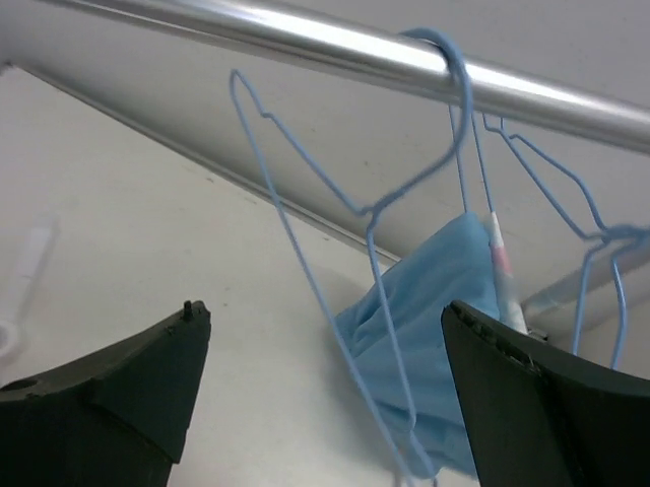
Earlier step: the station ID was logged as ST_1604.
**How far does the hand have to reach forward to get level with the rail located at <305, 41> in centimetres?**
About 6.5 cm

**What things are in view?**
There are blue hangers, a shiny rail, a blue cloth, dark gripper fingers and a blurry white object on the left.

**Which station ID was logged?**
The logged station ID was ST_1604.

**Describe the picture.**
Between two dark gripper fingers, a blue hanger hangs from a shiny rail, with a blue cloth and more hanger parts behind it against a pale background.

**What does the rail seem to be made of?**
It seems to be made of shiny metal.

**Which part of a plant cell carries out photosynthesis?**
The chloroplast

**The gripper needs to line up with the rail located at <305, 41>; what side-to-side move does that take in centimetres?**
Left 0.4 cm

